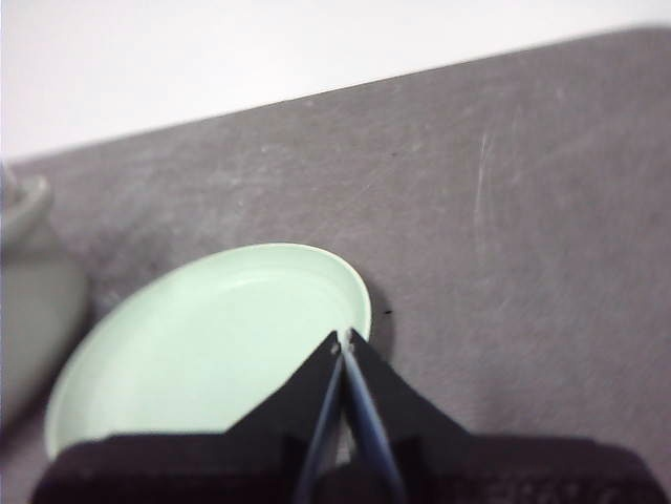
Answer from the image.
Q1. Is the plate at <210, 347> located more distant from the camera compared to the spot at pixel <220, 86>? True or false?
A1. False

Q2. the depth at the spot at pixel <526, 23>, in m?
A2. Around 0.689 m

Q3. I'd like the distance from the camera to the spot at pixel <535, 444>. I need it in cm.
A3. Around 5.7 cm

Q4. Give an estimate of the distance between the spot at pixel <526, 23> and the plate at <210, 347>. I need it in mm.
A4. Around 645 mm

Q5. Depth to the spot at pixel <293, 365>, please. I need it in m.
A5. Around 0.289 m

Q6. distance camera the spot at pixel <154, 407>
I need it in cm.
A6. Around 29.1 cm

